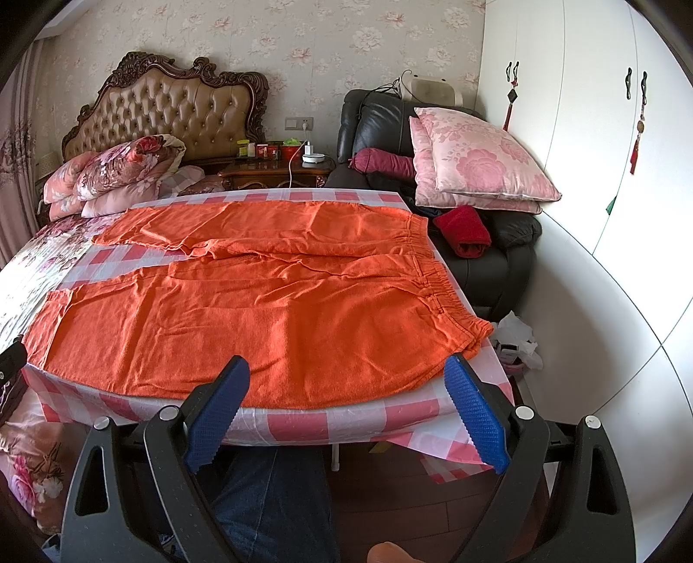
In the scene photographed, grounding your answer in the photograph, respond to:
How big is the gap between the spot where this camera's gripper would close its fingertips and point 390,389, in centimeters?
13.8

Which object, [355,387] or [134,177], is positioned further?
[134,177]

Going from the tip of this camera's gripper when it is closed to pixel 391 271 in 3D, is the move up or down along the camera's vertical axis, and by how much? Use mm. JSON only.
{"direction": "up", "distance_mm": 59}

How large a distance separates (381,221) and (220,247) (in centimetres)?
29.9

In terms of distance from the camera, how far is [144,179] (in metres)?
1.017

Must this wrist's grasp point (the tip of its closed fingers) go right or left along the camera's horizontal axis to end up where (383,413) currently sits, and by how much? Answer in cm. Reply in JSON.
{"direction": "right", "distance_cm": 3.2}

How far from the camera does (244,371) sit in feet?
0.344

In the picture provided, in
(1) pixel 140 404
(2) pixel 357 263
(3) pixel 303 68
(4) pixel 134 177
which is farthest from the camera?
(3) pixel 303 68

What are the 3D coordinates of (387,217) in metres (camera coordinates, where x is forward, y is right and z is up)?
(0.530, 0.079, 0.143)

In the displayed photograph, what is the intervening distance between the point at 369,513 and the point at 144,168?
177.3cm

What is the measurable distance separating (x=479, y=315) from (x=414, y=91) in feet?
3.753

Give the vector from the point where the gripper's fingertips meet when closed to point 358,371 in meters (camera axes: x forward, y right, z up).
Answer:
(0.130, 0.009, -0.047)

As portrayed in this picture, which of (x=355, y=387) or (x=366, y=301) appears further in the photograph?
(x=366, y=301)

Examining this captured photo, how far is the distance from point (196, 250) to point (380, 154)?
36.87 inches

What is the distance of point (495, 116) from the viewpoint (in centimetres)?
109.1

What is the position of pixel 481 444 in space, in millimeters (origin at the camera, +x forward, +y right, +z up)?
(71, 45, -53)

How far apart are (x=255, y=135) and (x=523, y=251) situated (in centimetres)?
155.5

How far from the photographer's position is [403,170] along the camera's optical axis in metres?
1.057

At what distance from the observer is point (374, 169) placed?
41.93 inches

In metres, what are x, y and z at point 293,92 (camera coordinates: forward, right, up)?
(1.265, -0.328, 1.164)

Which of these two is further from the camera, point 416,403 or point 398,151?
point 398,151

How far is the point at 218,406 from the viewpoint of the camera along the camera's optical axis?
79 mm

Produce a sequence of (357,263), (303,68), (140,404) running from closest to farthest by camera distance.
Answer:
(140,404) < (357,263) < (303,68)

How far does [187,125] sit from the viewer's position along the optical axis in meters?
1.248

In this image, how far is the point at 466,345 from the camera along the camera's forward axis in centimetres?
28.0

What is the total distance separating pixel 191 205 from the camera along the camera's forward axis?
0.566 metres

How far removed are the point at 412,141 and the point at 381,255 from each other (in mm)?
986
